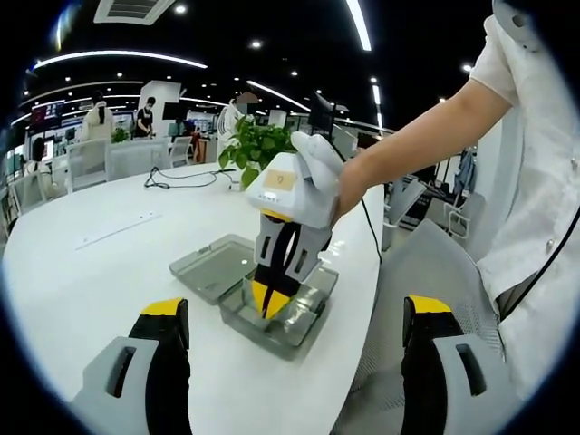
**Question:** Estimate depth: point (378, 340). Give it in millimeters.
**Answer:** That's 226 millimeters.

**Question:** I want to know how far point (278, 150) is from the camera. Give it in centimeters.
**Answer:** Approximately 69.1 centimeters.

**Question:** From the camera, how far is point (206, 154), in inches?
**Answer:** It's roughly 170.2 inches from the lens.

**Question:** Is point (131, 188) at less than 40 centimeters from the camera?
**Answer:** no

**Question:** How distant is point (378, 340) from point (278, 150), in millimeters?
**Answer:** Best guess: 665 millimeters.

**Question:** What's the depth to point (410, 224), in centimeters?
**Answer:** Depth: 272.7 centimeters.

